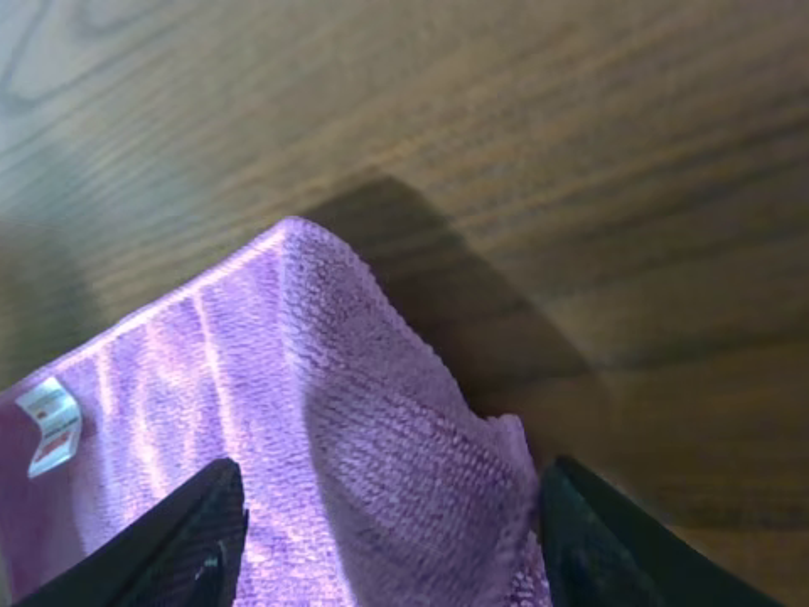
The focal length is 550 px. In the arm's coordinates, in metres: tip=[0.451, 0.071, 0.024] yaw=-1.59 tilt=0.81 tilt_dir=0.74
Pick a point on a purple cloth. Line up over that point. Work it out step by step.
Purple cloth: pixel (267, 370)
Spot straight below the gripper: (383, 501)
Offset right in the picture ~ -0.056 m
Offset up in the picture ~ 0.022 m
Picture right, in the arm's axes = (cos(yaw), sin(yaw)) = (cos(-1.59), sin(-1.59)) = (-0.019, -1.000)
Picture up, in the arm's axes = (-sin(yaw), cos(yaw)) = (1.000, -0.019)
Move = offset right * picture right + offset up * picture up = -0.056 * (-0.019, -1.000) + 0.022 * (1.000, -0.019) = (0.023, 0.056) m
Goal = tip + move = (0.451, 0.071) + (0.023, 0.056) = (0.474, 0.127) m
Length of the move = sqrt(0.023**2 + 0.056**2) = 0.061 m
Lined up before the move (within 0.02 m)? 0.061 >= 0.02, so no
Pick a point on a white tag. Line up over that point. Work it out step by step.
White tag: pixel (49, 405)
Spot straight below the gripper: (383, 501)
Offset right in the picture ~ -0.180 m
Offset up in the picture ~ 0.007 m
Picture right, in the arm's axes = (cos(yaw), sin(yaw)) = (cos(-1.59), sin(-1.59)) = (-0.019, -1.000)
Picture up, in the arm's axes = (-sin(yaw), cos(yaw)) = (1.000, -0.019)
Move = offset right * picture right + offset up * picture up = -0.180 * (-0.019, -1.000) + 0.007 * (1.000, -0.019) = (0.010, 0.180) m
Goal = tip + move = (0.451, 0.071) + (0.010, 0.180) = (0.461, 0.251) m
Length of the move = sqrt(0.010**2 + 0.180**2) = 0.180 m
Lined up before the move (within 0.02 m)? 0.180 >= 0.02, so no
